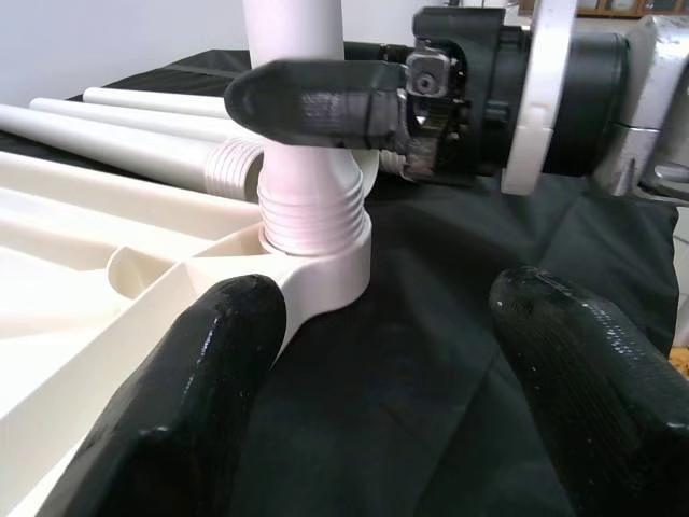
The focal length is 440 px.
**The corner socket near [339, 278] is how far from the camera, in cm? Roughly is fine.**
Close to 21cm.

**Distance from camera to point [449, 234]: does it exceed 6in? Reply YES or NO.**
YES

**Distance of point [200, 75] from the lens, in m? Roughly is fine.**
0.59m, roughly.

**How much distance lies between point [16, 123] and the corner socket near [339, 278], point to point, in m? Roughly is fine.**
About 0.36m, straight-line.

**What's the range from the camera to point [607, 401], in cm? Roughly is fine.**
Depth: 6cm.

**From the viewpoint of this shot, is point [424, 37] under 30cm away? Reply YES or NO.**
YES

